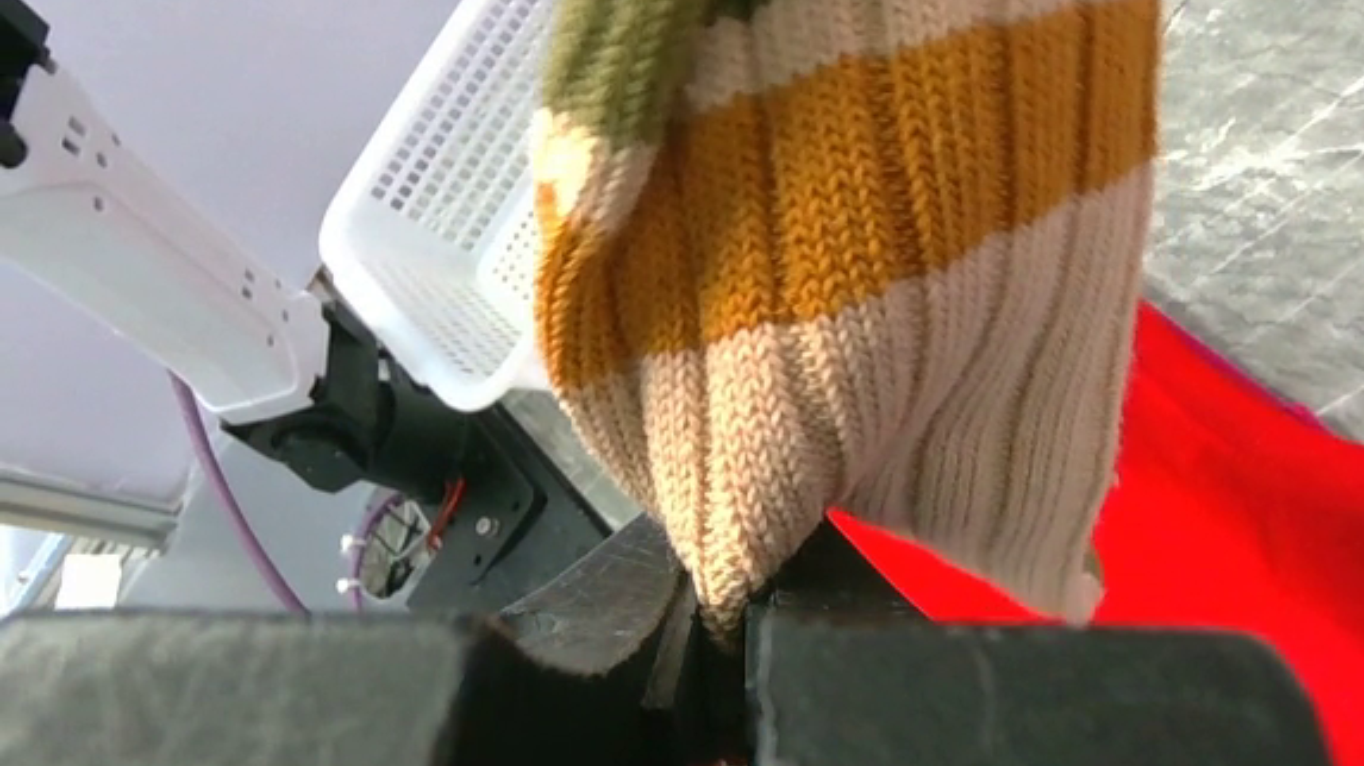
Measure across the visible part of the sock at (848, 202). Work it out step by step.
Actual size: about 6.0 cm
Edge pixels: (536, 202), (1148, 202)
Size in pixels = 1148 - 536 = 612 px
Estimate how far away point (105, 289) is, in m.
0.388
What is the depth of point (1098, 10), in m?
0.083
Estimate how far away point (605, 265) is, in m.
0.082
